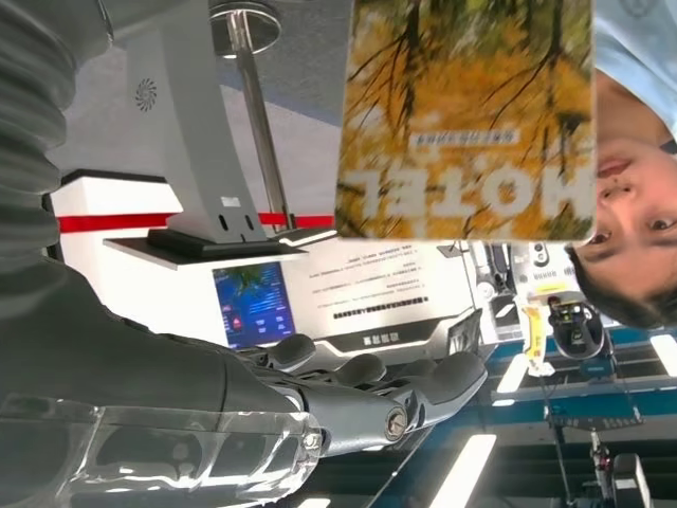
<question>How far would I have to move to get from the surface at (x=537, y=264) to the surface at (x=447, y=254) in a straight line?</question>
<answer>Approximately 397 cm.</answer>
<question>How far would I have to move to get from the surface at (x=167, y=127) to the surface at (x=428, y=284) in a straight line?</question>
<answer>Approximately 472 cm.</answer>
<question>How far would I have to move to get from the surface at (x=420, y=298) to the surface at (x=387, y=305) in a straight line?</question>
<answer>Approximately 43 cm.</answer>
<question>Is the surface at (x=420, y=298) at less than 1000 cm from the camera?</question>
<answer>Yes.</answer>
